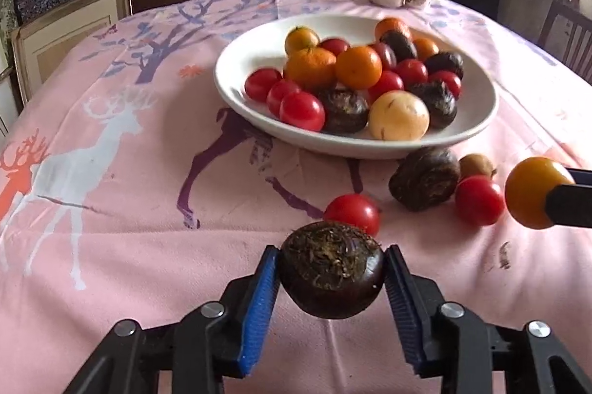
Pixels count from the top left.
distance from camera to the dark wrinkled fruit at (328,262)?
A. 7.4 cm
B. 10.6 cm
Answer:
B.
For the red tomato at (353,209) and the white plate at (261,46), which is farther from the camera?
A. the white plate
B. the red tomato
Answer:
A.
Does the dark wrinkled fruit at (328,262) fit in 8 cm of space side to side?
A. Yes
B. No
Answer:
A.
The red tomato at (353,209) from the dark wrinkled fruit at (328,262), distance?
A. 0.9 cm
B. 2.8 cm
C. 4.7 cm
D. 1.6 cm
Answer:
C.
